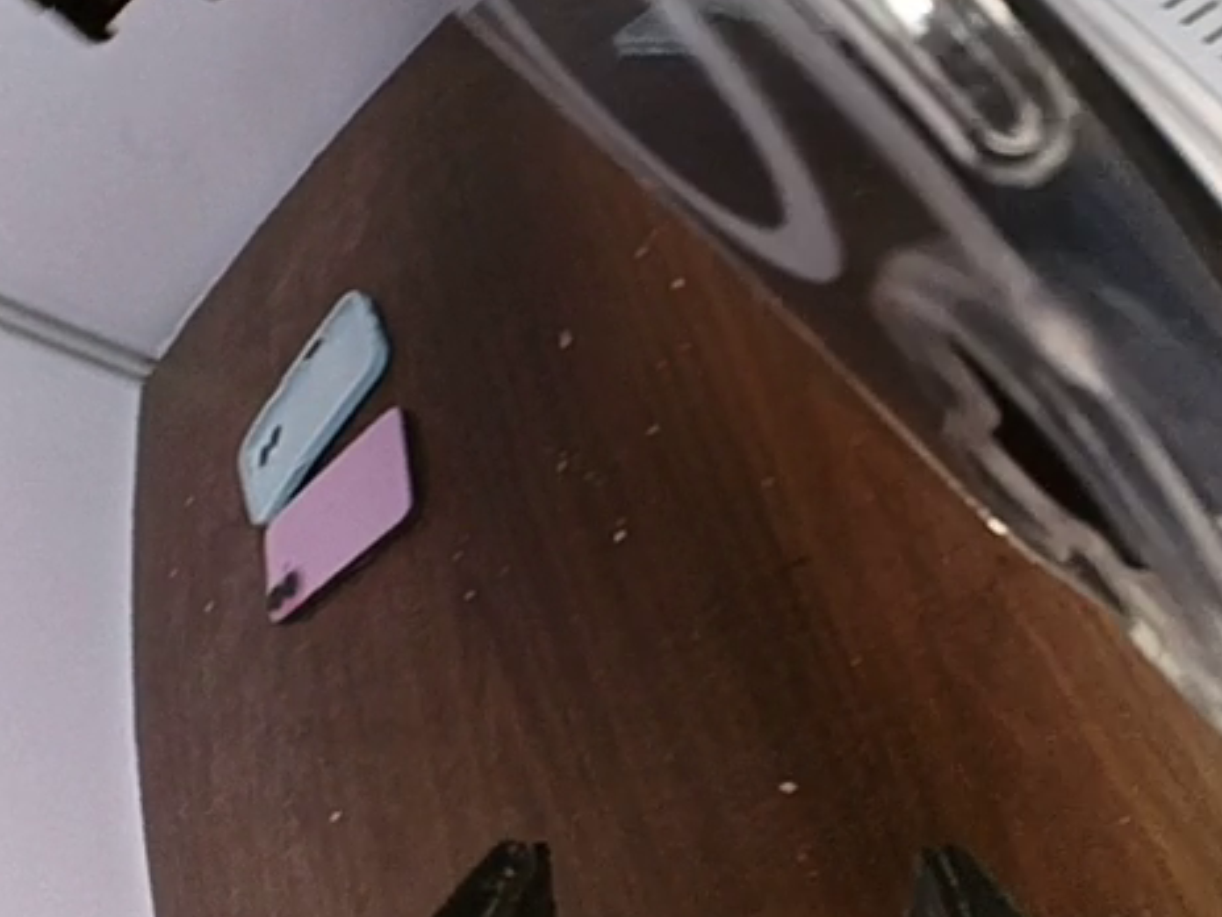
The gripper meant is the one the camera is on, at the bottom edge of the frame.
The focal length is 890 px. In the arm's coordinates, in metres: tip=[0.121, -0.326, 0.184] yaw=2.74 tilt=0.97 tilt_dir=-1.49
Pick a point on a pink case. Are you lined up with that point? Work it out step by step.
Pink case: pixel (356, 501)
Going straight down, the gripper lands at: (1072, 810)
Error right in the image ≈ -0.348 m
Error up in the image ≈ 0.151 m
Image right, in the arm's axes = (cos(yaw), sin(yaw)) = (cos(2.74), sin(2.74)) = (-0.920, 0.391)
Image up, in the arm's axes = (-sin(yaw), cos(yaw)) = (-0.391, -0.920)
Move = error right * image right + error up * image up = -0.348 * (-0.920, 0.391) + 0.151 * (-0.391, -0.920) = (0.261, -0.275) m
Target = tip + move = (0.121, -0.326) + (0.261, -0.275) = (0.382, -0.601) m
Distance to move = sqrt(0.261^2 + (-0.275)^2) = 0.379 m
Lined up (within 0.02 m)? 0.379 >= 0.02, so no
